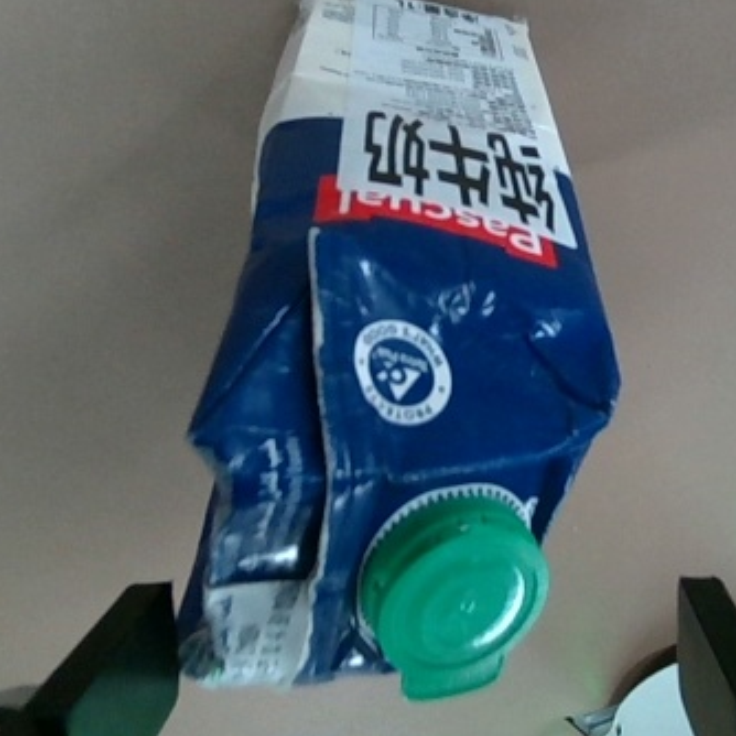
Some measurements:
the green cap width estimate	1 in.
